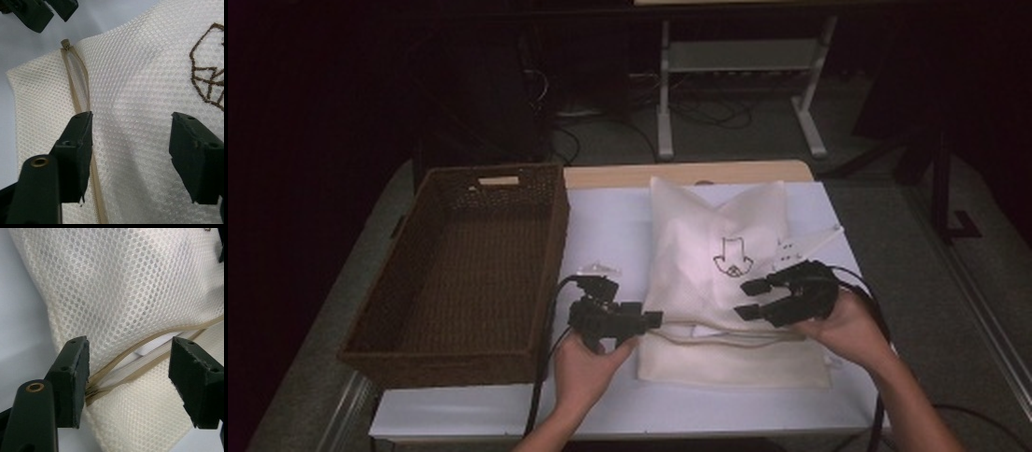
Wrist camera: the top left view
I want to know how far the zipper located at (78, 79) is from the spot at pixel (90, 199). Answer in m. 0.126 meters
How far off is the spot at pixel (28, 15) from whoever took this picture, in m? 0.162 meters
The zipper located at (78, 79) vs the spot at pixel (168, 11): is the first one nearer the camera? No
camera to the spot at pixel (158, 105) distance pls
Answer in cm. 15.2 centimeters
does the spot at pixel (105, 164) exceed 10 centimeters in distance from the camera Yes
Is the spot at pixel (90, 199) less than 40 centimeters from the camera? Yes
